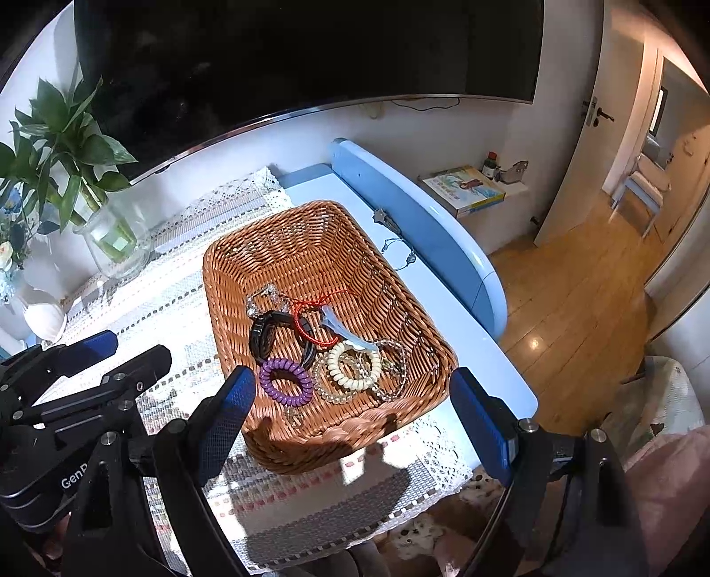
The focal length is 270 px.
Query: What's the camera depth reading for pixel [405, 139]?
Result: Approx. 58.7 centimeters.
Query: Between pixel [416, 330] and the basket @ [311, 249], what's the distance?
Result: Approx. 19.6 centimeters.
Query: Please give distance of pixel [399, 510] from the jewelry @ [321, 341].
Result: Approx. 18.9 centimeters.
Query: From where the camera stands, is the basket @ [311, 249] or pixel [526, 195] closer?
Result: The basket @ [311, 249].
